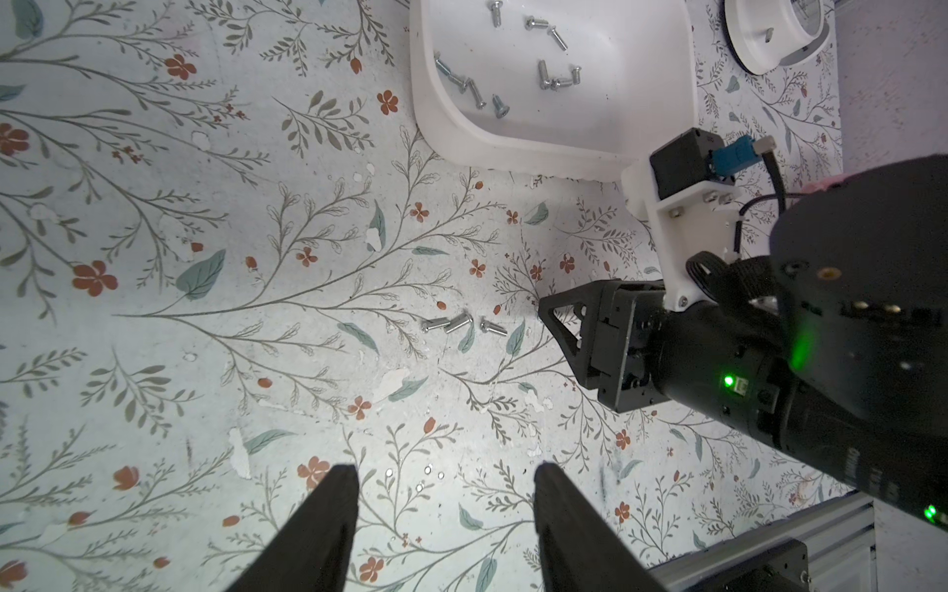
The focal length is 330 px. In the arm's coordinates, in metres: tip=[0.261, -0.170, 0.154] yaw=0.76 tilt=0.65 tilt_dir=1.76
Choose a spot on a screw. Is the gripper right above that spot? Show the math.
Screw: at (489, 327)
Where the gripper would land: (371, 384)
Gap right in the image: about 0.090 m
Gap up in the image: about 0.036 m
Image right, in the arm's axes = (cos(yaw), sin(yaw)) = (cos(0.76), sin(0.76)) = (0.725, 0.689)
Image up, in the arm's axes = (-sin(yaw), cos(yaw)) = (-0.689, 0.725)
Move = gap right * image right + gap up * image up = 0.090 * (0.725, 0.689) + 0.036 * (-0.689, 0.725) = (0.040, 0.088) m
Goal = tip + move = (0.261, -0.170) + (0.040, 0.088) = (0.301, -0.082) m
Distance to move = sqrt(0.040^2 + 0.088^2) = 0.097 m
Lined up (within 0.02 m)? 0.097 >= 0.02, so no
